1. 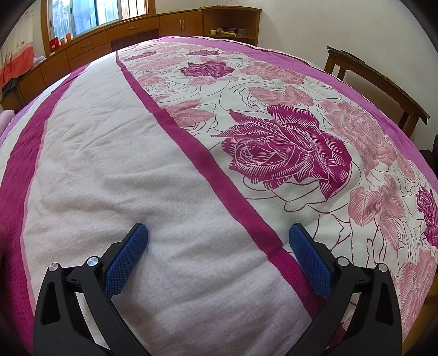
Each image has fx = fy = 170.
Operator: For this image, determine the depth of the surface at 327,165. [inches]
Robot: Approximately 4.6 inches
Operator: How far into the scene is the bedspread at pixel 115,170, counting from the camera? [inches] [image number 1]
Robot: Approximately 4.8 inches
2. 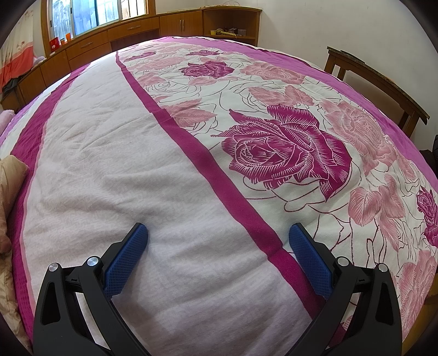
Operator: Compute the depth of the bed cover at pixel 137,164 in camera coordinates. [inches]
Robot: Approximately 4.9 inches
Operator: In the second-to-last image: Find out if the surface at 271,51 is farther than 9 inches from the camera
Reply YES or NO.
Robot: YES
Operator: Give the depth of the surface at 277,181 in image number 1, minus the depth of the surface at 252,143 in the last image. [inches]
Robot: -0.9 inches
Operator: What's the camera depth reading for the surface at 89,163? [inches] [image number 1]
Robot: Approximately 5.0 inches
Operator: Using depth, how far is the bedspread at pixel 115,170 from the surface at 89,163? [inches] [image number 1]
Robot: Approximately 1.5 inches
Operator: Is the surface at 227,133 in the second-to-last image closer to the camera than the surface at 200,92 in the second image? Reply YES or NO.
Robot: YES
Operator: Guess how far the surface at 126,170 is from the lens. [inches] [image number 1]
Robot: Approximately 4.8 inches
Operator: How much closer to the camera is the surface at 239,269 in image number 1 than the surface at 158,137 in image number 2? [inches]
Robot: 2.4 inches
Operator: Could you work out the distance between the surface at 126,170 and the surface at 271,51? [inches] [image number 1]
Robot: Approximately 20.1 inches
